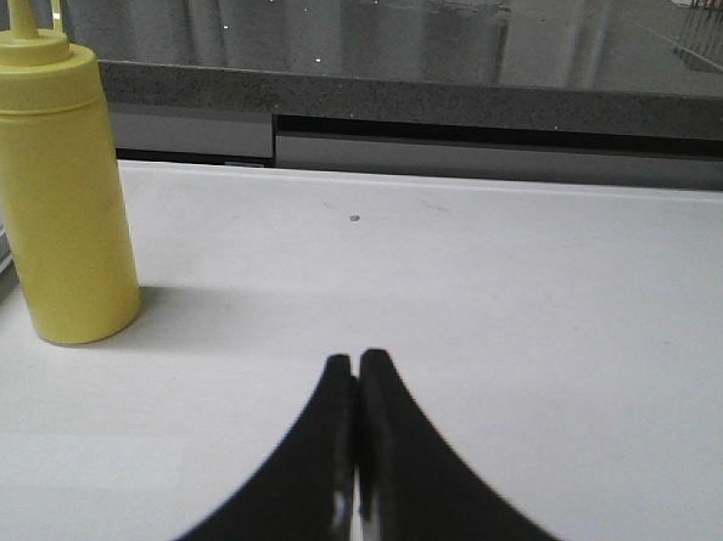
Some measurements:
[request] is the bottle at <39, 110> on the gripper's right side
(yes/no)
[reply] no
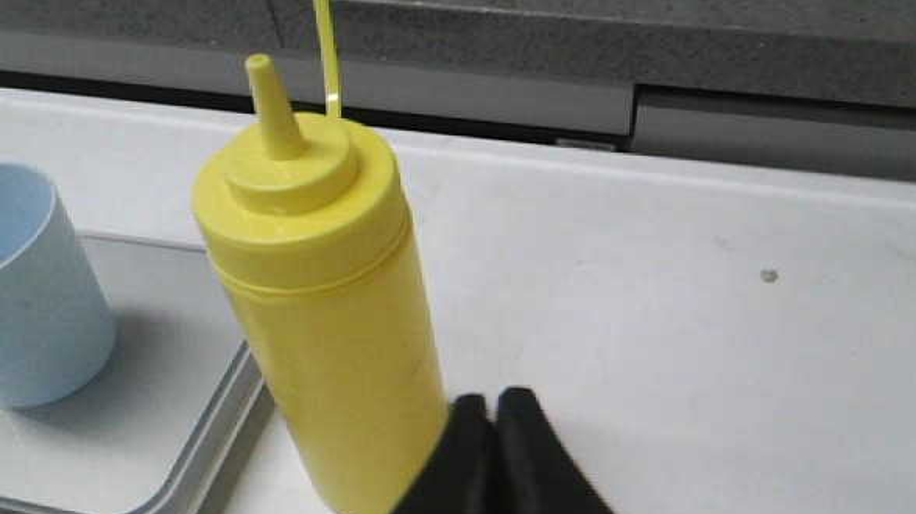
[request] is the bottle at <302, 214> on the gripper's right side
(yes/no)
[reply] no
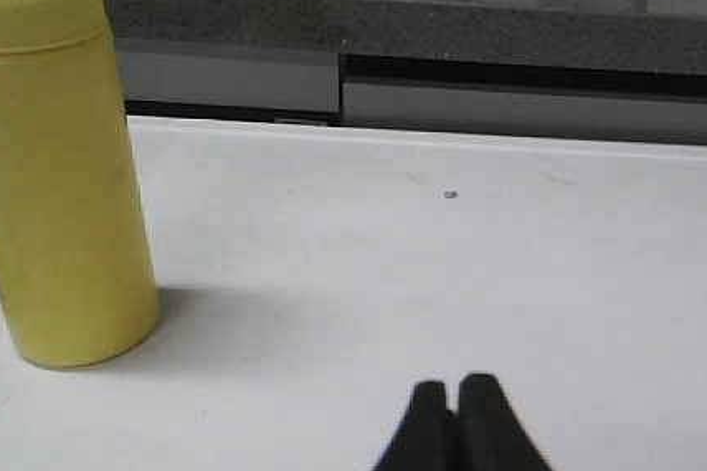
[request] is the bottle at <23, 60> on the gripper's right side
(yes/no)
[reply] no
